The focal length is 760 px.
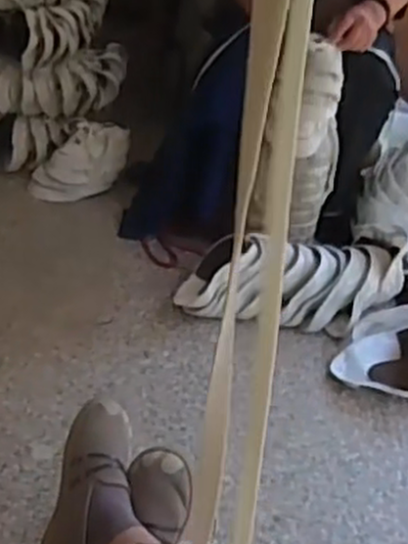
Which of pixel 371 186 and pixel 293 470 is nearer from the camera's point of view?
pixel 293 470

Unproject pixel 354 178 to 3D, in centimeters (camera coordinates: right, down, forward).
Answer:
(34.4, -21.8, 180.4)

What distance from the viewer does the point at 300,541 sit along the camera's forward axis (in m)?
1.10

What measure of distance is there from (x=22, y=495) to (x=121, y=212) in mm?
838

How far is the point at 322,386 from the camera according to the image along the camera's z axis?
138.1 centimetres

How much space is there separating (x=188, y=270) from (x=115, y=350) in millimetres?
297

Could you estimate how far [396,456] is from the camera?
1276 mm

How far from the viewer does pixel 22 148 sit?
186.6 centimetres

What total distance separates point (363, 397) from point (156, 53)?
1.14 metres

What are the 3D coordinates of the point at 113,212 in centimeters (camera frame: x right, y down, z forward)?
(-21.6, -14.0, 176.6)

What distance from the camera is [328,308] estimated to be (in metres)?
1.50

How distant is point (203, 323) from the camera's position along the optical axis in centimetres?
146.2

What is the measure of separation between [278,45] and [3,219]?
720 mm

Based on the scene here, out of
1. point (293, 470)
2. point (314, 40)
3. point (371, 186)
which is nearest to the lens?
point (293, 470)

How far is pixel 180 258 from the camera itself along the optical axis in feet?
5.36

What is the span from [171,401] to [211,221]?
44.2 centimetres

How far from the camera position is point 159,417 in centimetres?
125.4

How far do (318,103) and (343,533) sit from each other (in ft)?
2.56

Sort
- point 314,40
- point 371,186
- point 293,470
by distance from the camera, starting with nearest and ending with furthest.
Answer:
point 293,470, point 314,40, point 371,186

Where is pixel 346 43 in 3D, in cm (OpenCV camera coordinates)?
(27.6, -44.9, 152.1)

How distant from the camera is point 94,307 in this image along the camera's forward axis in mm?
1467
